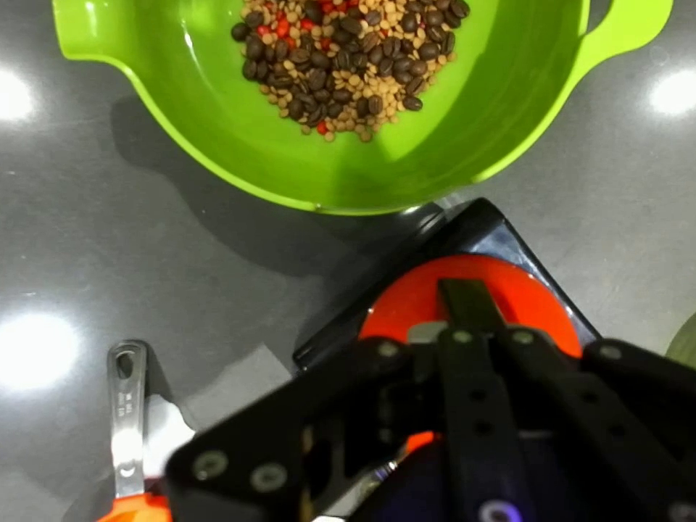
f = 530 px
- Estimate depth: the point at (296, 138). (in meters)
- approximately 0.282 meters
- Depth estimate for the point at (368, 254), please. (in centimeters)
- approximately 29.4 centimeters
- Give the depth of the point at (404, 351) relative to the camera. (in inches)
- approximately 4.7 inches
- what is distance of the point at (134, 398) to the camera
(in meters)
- approximately 0.282 meters
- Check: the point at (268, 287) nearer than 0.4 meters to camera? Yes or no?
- yes
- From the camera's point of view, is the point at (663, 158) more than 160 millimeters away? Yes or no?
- yes
